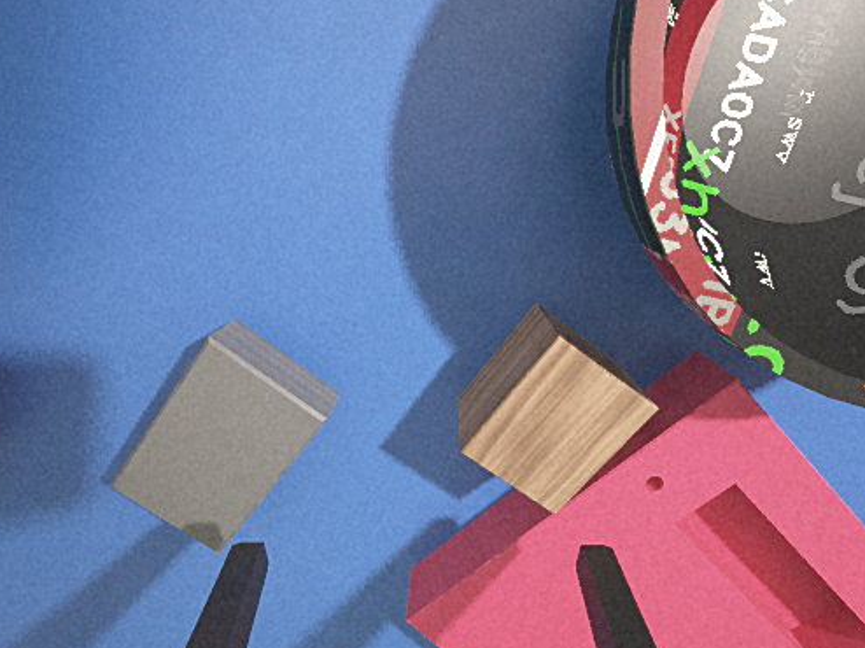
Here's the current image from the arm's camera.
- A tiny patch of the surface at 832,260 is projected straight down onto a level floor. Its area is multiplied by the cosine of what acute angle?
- 47°
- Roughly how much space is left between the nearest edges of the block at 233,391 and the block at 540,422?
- 4 cm
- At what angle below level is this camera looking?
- 74°
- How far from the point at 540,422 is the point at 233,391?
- 8 cm
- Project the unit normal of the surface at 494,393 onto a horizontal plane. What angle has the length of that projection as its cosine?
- 0°
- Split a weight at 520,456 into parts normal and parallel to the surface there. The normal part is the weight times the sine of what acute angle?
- 90°
